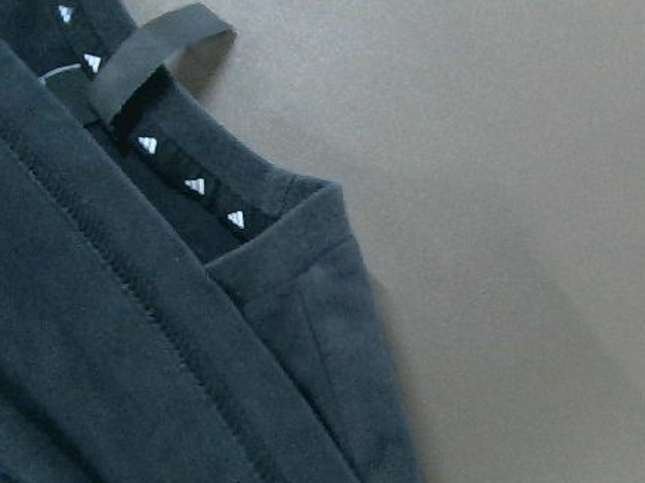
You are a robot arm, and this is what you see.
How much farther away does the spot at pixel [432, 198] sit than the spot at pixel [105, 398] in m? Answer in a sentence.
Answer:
The gap is 0.037m.
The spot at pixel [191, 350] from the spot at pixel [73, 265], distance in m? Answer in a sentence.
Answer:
They're about 0.039m apart.
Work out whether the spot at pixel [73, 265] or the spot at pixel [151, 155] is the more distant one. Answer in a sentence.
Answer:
The farther one is the spot at pixel [151, 155].
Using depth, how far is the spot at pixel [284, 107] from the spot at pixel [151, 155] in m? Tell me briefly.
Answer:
0.045m or so.
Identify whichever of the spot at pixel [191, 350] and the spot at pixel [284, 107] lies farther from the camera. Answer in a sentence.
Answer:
The farther one is the spot at pixel [284, 107].
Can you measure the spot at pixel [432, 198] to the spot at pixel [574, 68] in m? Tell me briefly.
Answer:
0.062m or so.
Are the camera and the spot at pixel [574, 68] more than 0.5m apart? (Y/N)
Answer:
N.
